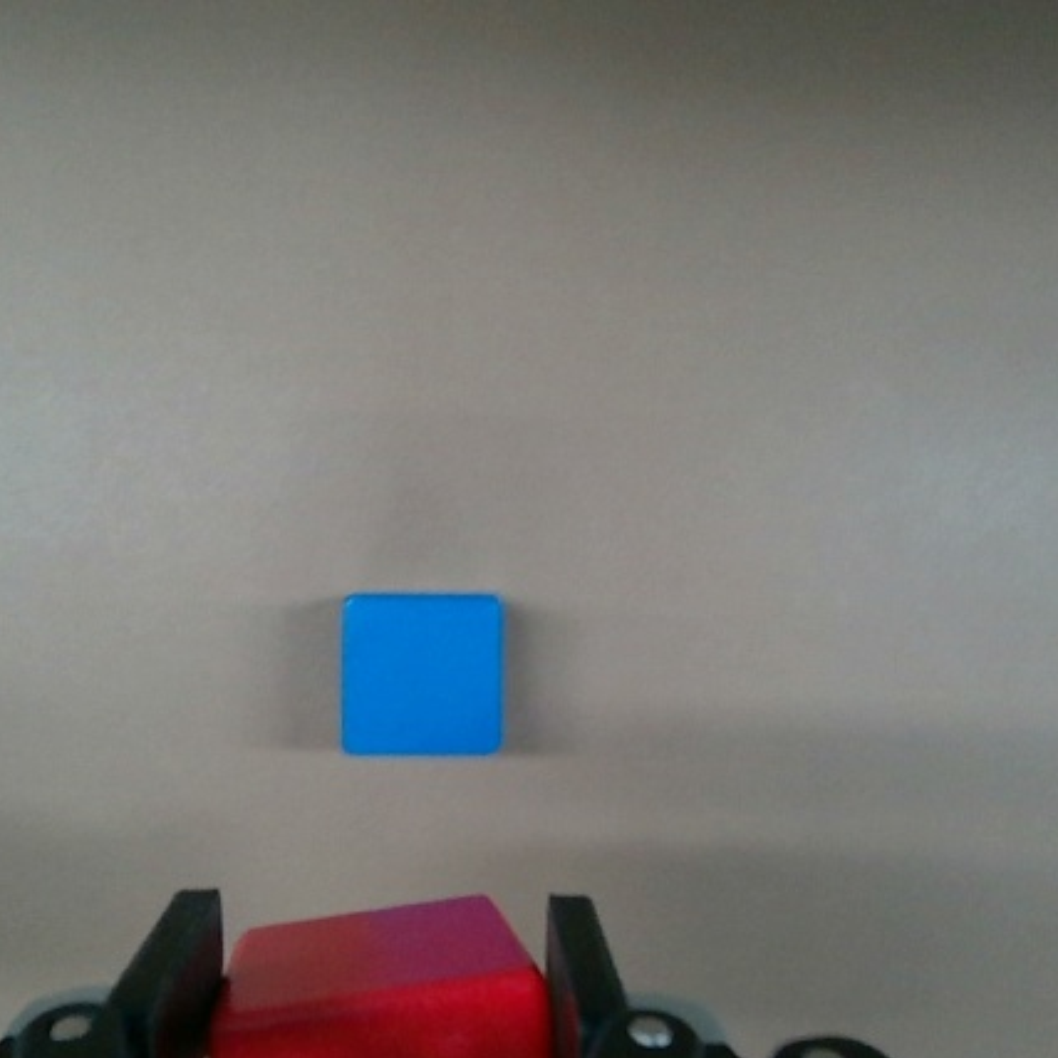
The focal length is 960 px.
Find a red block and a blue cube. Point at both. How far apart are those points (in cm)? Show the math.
Red block: at (380, 1039), depth ≈ 14.2 cm
Blue cube: at (424, 655), depth ≈ 28.9 cm
Difference in the image plane ≈ 4.9 cm
Depth difference = 28.9 - 14.2 = 14.7 cm
Straight-line distance = √(difference in the image plane² + depth difference²) = √(4.9² + 14.7²) = 15.5 cm
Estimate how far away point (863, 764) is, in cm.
34.9
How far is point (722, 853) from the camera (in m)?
0.349
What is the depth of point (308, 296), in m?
0.339
